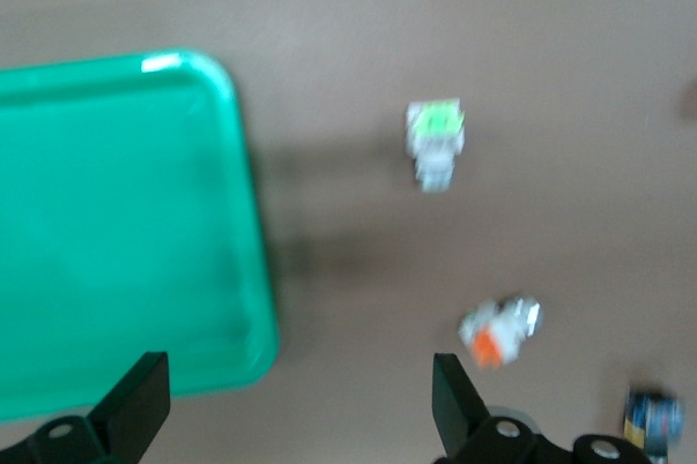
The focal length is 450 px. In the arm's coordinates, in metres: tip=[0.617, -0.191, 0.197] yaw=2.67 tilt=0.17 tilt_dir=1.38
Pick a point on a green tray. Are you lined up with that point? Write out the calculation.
Green tray: pixel (96, 237)
Where the gripper would land: (305, 208)
Offset right in the image ≈ -0.168 m
Offset up in the image ≈ -0.017 m
Image right, in the arm's axes = (cos(yaw), sin(yaw)) = (cos(2.67), sin(2.67)) = (-0.891, 0.454)
Image up, in the arm's axes = (-sin(yaw), cos(yaw)) = (-0.454, -0.891)
Move = offset right * image right + offset up * image up = -0.168 * (-0.891, 0.454) + (-0.017) * (-0.454, -0.891) = (0.157, -0.061) m
Target = tip + move = (0.617, -0.191) + (0.157, -0.061) = (0.774, -0.252) m
Distance to move = sqrt(0.157^2 + (-0.061)^2) = 0.168 m
Lined up (within 0.02 m)? 0.168 >= 0.02, so no
